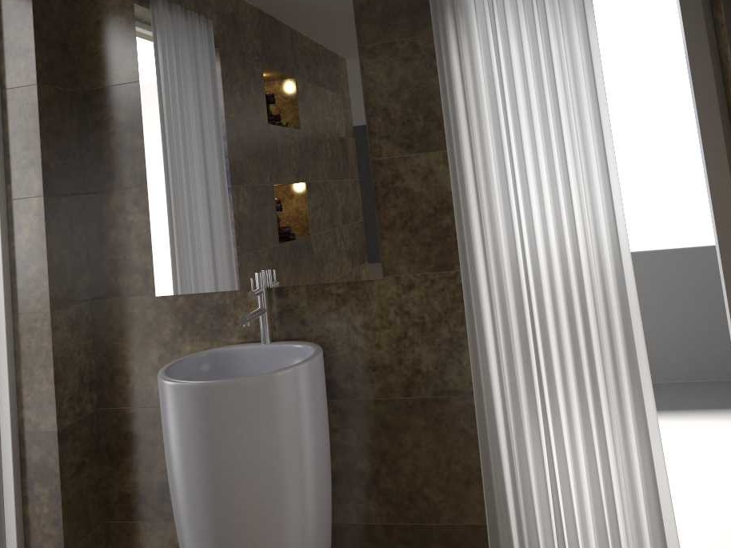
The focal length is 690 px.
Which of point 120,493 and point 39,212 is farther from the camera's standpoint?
point 120,493

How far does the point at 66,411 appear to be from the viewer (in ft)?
7.55

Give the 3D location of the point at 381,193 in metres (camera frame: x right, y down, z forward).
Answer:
(0.05, -0.24, 2.12)

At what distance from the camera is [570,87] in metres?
1.91

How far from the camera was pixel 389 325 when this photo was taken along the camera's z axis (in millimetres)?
2172

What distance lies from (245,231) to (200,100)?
0.46m

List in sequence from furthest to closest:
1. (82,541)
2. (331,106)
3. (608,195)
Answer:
(82,541)
(331,106)
(608,195)

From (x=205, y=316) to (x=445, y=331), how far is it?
0.77 metres

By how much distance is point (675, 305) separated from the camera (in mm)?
4405

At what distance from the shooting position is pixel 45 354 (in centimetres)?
224

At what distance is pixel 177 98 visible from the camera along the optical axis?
87.8 inches

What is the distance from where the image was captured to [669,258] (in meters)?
4.37

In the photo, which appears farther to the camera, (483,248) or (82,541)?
(82,541)

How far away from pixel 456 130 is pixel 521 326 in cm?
58

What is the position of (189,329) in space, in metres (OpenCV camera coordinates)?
(-0.57, 0.17, 2.34)

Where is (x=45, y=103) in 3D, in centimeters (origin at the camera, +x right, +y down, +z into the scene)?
(-104, -54, 217)

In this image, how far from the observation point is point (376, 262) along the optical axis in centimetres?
215

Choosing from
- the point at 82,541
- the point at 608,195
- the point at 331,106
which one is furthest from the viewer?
the point at 82,541

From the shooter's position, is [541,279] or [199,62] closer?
[541,279]

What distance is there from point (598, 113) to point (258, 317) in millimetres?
1164

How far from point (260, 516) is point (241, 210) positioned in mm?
864

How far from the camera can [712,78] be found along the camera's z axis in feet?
6.36

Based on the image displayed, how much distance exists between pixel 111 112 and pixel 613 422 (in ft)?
6.00
